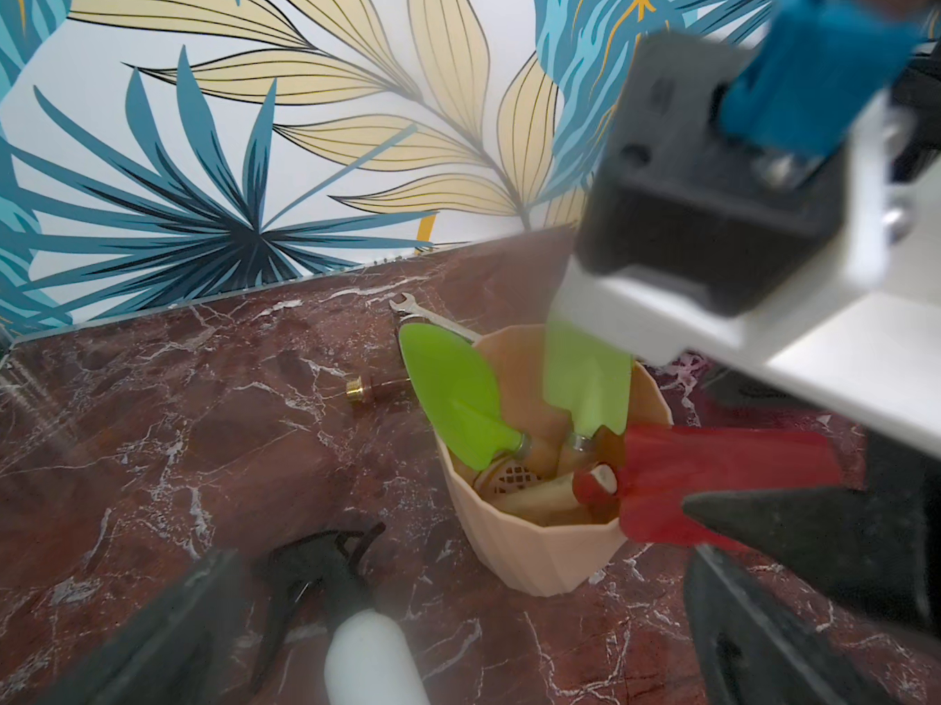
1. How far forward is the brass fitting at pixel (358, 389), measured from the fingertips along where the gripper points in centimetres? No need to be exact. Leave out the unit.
28
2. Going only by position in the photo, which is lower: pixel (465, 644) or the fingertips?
Pixel (465, 644)
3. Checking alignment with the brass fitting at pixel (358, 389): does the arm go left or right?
left
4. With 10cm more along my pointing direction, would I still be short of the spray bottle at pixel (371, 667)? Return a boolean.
False
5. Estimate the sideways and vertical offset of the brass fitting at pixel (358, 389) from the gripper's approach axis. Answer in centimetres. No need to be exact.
9 left; 17 down
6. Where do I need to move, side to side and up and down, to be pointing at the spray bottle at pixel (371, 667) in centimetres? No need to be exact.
5 left; 19 down
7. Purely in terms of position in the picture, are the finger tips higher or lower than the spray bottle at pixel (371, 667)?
Higher
